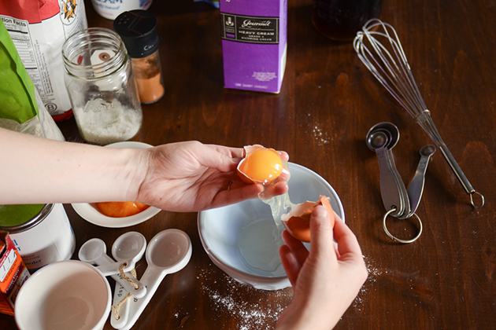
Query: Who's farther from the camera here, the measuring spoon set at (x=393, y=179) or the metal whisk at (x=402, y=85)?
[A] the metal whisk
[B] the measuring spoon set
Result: [A]
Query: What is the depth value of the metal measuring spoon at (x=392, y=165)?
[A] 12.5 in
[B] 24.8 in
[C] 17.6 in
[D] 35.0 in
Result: [B]
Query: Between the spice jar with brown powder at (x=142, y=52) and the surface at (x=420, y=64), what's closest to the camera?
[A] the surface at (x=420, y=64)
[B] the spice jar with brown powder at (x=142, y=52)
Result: [B]
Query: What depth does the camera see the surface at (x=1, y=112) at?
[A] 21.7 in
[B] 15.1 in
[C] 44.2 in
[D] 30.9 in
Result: [A]
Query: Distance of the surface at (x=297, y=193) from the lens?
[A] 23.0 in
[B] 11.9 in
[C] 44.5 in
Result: [A]
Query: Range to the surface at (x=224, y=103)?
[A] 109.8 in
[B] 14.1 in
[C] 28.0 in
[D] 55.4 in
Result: [C]
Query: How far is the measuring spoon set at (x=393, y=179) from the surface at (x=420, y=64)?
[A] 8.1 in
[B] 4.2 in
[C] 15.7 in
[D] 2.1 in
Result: [A]
